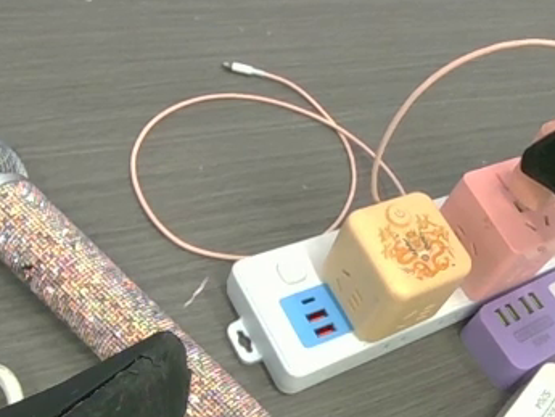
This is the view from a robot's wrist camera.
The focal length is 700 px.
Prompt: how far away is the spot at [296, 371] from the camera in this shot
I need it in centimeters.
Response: 36.9 centimeters

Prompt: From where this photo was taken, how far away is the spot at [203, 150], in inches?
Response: 19.2 inches

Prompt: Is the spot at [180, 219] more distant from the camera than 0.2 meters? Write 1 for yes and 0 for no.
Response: 1

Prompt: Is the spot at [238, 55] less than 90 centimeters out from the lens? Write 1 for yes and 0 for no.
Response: 1

